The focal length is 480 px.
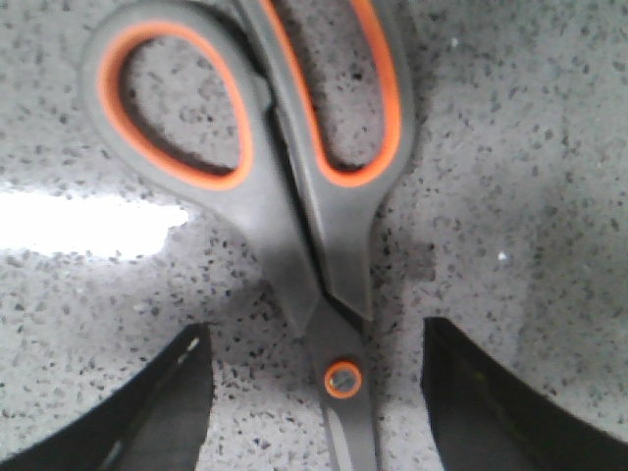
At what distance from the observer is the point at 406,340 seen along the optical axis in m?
0.147

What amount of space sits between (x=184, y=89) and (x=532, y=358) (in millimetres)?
131

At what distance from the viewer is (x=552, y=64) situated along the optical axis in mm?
138

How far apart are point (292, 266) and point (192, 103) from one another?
0.050 metres

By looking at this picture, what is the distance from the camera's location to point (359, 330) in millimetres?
136

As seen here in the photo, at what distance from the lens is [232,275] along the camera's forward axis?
13.7cm

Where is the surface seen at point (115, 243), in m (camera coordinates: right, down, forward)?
(-0.055, 0.005, 0.132)

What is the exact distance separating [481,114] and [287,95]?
57 mm

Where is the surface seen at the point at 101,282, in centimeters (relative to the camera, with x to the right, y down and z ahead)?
(-5.9, 1.6, 13.3)

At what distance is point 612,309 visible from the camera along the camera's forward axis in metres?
0.153

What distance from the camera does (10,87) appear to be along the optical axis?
0.122m

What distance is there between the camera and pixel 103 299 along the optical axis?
0.134m

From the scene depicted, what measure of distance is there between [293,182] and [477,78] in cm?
6.0

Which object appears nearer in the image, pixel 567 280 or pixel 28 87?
pixel 28 87

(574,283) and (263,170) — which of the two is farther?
(574,283)

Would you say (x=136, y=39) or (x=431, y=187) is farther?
(x=431, y=187)

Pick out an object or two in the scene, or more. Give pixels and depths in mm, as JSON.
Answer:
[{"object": "scissors", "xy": [295, 196], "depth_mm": 129}]

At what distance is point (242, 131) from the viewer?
0.396ft
